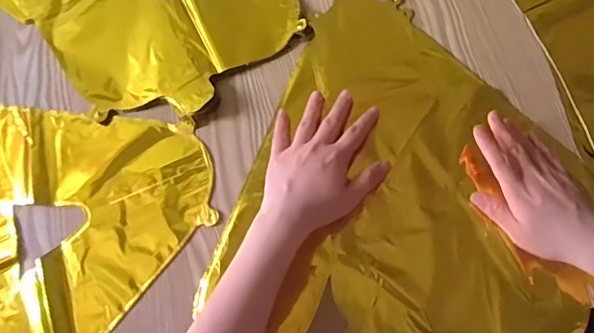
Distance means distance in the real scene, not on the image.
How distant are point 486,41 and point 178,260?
387 mm

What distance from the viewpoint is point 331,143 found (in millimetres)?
474

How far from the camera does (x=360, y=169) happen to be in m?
0.484

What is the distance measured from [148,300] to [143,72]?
237mm

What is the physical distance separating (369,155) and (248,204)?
0.127 m

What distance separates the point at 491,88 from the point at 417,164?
0.116 meters

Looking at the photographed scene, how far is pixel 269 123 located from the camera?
0.534 m

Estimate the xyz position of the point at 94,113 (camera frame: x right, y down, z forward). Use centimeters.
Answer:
(-20.8, -5.7, 56.8)

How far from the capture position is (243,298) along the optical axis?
422 millimetres

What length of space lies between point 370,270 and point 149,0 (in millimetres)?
404

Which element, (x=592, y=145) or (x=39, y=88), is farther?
(x=39, y=88)

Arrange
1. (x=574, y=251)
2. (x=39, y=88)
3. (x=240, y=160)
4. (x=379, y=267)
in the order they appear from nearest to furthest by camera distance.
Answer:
(x=574, y=251), (x=379, y=267), (x=240, y=160), (x=39, y=88)

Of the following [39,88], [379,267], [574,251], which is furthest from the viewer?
[39,88]

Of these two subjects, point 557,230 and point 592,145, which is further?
point 592,145

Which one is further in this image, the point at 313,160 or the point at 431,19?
the point at 431,19

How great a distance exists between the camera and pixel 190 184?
521 mm

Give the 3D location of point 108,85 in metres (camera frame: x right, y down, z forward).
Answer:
(-0.197, -0.088, 0.575)

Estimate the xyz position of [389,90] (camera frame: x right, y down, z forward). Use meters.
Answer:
(0.099, -0.081, 0.520)

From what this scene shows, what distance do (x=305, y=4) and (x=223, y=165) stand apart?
8.16 inches

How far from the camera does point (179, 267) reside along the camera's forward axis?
50.0cm

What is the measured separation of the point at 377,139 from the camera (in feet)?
1.636

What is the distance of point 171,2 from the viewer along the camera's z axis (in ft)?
1.970

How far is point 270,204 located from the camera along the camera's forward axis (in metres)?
0.453
